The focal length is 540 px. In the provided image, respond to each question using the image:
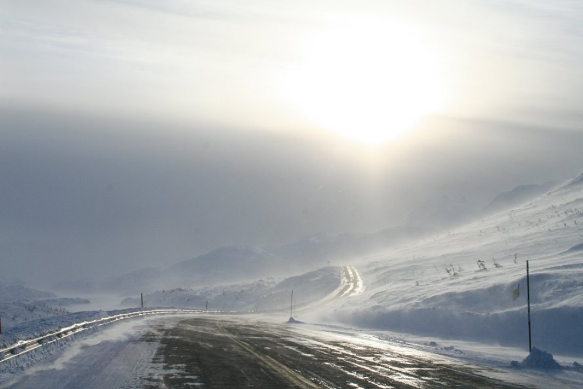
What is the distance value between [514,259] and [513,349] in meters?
20.5

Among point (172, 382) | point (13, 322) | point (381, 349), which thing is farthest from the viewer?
point (13, 322)

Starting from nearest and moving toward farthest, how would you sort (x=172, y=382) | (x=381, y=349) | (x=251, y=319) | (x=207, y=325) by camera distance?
(x=172, y=382) → (x=381, y=349) → (x=207, y=325) → (x=251, y=319)

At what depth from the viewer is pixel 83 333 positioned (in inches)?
875

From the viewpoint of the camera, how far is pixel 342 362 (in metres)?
16.2

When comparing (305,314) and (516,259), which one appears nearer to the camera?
(516,259)

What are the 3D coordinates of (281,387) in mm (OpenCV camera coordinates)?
(-221, 4139, 11672)

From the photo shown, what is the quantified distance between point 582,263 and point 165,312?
3163 centimetres

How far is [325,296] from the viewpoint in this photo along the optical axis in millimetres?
72938

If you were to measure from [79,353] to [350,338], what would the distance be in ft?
43.3

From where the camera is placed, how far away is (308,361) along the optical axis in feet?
52.3

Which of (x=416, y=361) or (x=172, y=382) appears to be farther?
(x=416, y=361)

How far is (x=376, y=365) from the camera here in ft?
51.5

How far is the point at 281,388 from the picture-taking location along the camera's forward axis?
11.5m

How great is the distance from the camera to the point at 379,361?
16719 mm

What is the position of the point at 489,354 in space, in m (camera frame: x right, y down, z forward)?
(7.45, 6.01, 20.45)

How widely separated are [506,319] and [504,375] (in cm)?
1110

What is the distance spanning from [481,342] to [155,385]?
1761 centimetres

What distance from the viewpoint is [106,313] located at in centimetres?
3303

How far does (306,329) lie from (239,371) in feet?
64.6

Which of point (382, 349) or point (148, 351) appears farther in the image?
point (382, 349)

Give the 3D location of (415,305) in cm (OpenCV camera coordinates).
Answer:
(780, 698, 3422)

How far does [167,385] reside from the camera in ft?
37.9
